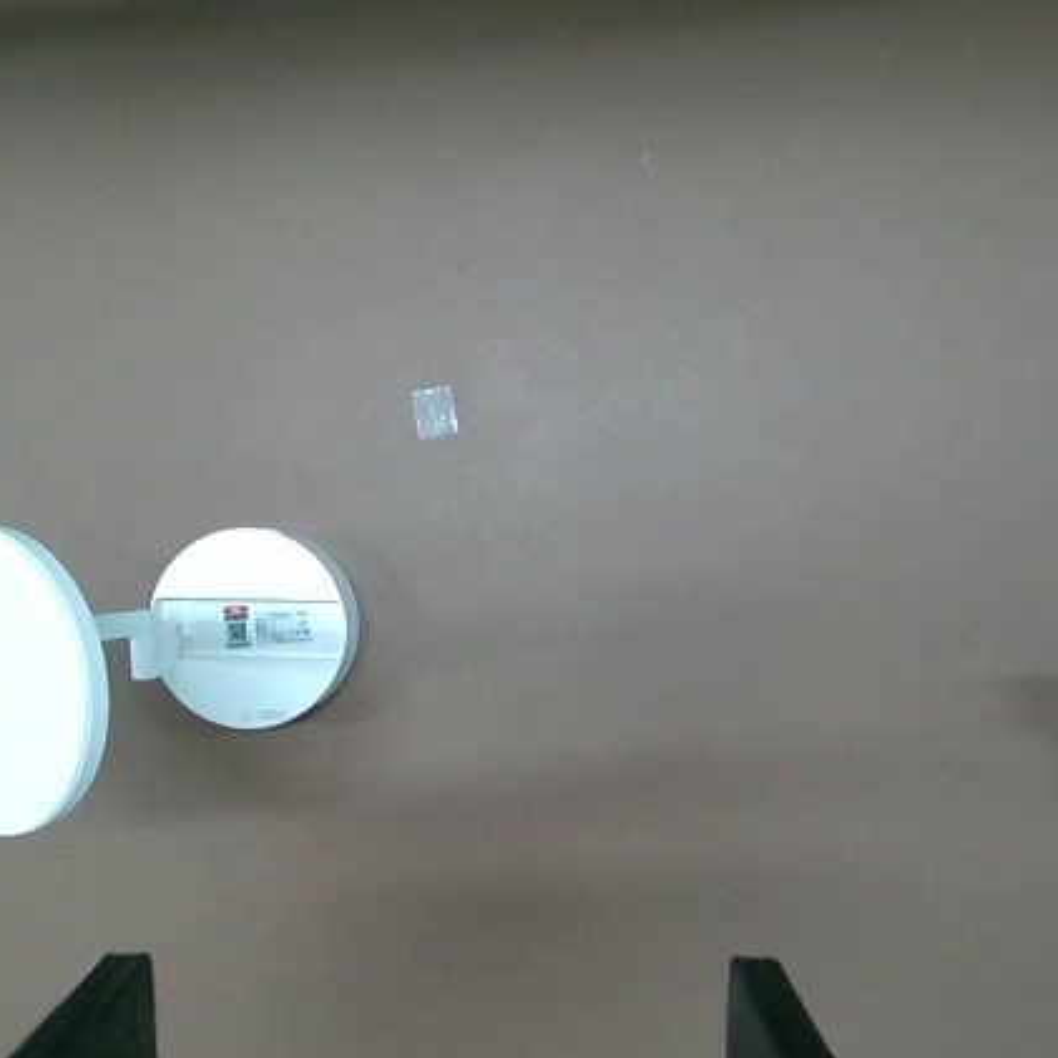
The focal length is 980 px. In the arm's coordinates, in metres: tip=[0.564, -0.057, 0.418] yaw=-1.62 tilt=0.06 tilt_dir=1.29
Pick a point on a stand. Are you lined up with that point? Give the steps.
Stand: at (252, 624)
Spot straight below the gripper: (533, 662)
Error right in the picture: about -0.163 m
Error up in the picture: about 0.028 m
Picture right, in the arm's axes = (cos(yaw), sin(yaw)) = (cos(-1.62), sin(-1.62)) = (-0.049, -0.999)
Picture up, in the arm's axes = (-sin(yaw), cos(yaw)) = (0.999, -0.049)
Move = error right * picture right + error up * picture up = -0.163 * (-0.049, -0.999) + 0.028 * (0.999, -0.049) = (0.036, 0.161) m
New position = tip + move = (0.564, -0.057) + (0.036, 0.161) = (0.600, 0.104) m
Length of the move = sqrt(0.036^2 + 0.161^2) = 0.165 m
Lined up (within 0.02 m)? 0.165 >= 0.02, so no
